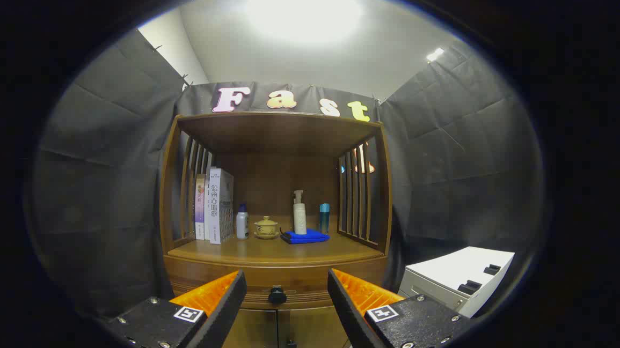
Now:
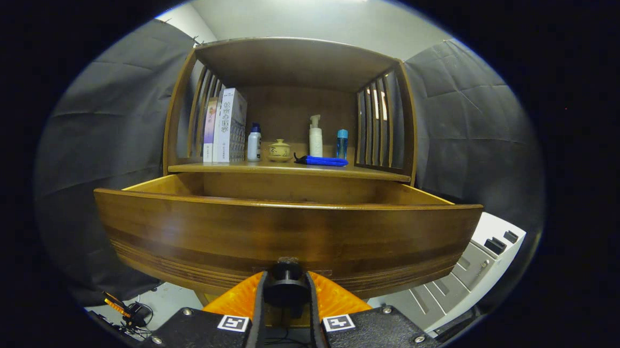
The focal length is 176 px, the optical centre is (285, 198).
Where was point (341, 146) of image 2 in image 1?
[323, 219]
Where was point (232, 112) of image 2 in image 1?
[219, 195]
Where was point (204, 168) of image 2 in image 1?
[199, 258]
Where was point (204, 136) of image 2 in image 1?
[195, 214]
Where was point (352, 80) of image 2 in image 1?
[334, 148]
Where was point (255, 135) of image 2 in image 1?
[243, 215]
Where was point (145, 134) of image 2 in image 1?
[136, 191]
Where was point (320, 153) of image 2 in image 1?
[303, 229]
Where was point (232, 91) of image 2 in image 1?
[218, 172]
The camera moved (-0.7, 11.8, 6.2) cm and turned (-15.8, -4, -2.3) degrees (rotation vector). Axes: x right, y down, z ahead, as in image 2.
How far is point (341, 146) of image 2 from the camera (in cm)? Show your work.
Match in image 1: (323, 219)
Lens distortion: too large to triangulate
Depth ~ 54.1 cm
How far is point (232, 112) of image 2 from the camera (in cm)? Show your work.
Match in image 1: (219, 195)
Lens distortion: too large to triangulate
Depth ~ 40.7 cm
